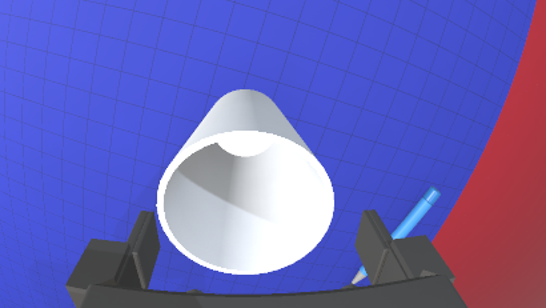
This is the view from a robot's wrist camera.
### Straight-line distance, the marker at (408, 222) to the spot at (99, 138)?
286 mm.

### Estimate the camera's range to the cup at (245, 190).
209 mm.

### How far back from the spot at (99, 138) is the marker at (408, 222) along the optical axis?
52 mm.

